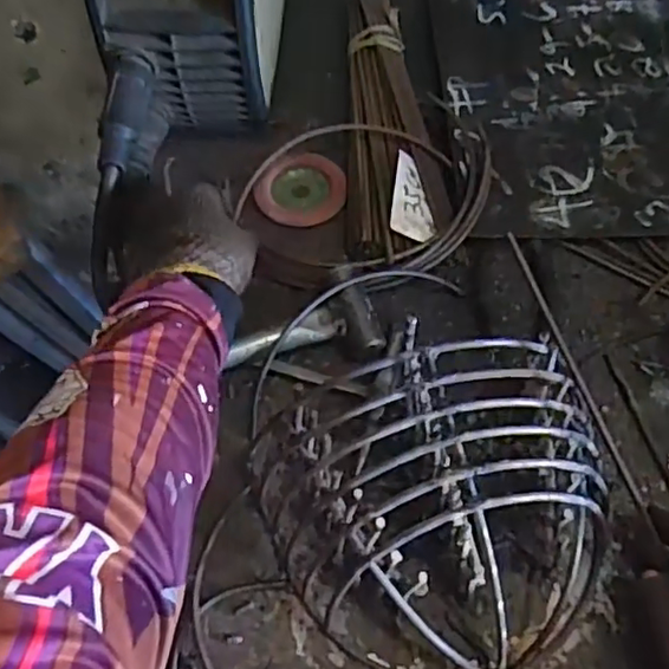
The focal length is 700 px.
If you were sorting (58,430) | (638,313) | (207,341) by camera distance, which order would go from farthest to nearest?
1. (638,313)
2. (207,341)
3. (58,430)

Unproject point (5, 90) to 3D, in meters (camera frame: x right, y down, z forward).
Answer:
(-0.478, -0.355, 1.002)

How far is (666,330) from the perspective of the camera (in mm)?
571

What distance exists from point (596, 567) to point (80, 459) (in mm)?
352

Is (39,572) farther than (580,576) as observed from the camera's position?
No

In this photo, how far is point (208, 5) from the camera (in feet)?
1.83

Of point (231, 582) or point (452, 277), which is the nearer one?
point (231, 582)

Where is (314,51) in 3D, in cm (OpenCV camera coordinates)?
(-2.0, -29.7, 72.0)

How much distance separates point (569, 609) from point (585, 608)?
1.1cm

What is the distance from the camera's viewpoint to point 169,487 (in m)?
0.33

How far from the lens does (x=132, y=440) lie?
12.66 inches

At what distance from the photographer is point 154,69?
22.67 inches

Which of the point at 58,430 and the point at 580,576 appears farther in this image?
the point at 580,576

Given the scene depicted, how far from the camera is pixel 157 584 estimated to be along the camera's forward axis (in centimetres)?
29.0

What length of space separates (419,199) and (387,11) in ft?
0.75

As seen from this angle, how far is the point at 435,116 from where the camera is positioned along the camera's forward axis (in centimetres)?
65.6

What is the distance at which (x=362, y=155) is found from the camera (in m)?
0.62

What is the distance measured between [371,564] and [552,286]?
30.2 centimetres

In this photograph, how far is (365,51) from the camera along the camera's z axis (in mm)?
677

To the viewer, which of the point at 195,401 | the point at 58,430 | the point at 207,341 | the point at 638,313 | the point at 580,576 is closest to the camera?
the point at 58,430

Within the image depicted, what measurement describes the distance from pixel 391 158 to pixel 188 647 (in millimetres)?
418

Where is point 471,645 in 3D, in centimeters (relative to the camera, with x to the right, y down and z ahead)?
(8.6, 19.7, 44.7)

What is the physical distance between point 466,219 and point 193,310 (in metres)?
0.27
